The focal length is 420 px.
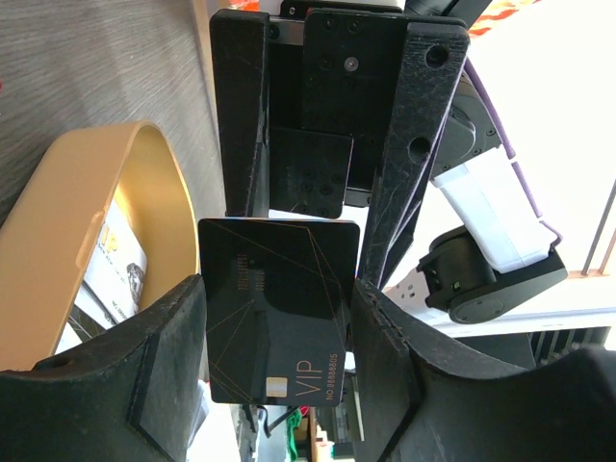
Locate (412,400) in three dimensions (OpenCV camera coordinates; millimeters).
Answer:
(19, 31, 76)

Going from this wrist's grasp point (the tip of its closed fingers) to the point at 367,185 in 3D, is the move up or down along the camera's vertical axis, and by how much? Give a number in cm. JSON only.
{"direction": "up", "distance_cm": 4.2}

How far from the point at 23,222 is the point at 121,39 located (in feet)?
0.59

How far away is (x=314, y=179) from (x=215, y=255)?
8.0 cm

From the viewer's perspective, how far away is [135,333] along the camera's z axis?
8.8 centimetres

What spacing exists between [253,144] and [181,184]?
0.09 meters

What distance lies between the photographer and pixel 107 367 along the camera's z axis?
6.5cm

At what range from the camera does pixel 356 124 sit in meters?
0.18

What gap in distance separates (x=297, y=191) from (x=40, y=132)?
118 mm

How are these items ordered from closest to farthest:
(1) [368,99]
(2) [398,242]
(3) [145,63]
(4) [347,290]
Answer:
(4) [347,290], (1) [368,99], (2) [398,242], (3) [145,63]

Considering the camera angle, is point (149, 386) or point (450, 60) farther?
point (450, 60)

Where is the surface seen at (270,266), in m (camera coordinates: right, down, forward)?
(-0.013, 0.012, 0.141)

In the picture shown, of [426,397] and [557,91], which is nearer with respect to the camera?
[426,397]

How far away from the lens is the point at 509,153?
1.140 feet

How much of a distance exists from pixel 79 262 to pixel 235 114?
0.264 ft

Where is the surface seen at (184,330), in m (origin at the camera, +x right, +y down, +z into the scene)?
(-0.034, 0.027, 0.112)

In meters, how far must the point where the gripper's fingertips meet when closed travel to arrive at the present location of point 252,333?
0.02

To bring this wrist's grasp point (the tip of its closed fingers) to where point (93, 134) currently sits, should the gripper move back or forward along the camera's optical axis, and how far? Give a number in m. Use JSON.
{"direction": "forward", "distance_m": 0.020}

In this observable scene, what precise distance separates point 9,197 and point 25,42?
69mm

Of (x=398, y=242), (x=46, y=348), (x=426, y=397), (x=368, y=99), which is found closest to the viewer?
(x=426, y=397)

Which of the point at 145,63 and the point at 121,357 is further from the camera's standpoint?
the point at 145,63

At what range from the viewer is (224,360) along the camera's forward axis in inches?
6.27

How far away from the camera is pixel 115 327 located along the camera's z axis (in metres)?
0.09

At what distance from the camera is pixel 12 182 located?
152 millimetres

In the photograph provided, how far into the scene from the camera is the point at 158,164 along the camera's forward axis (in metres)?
0.22

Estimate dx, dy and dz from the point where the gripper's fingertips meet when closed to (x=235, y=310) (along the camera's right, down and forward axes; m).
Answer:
(-0.015, 0.010, 0.000)

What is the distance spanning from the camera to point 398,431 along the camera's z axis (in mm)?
84
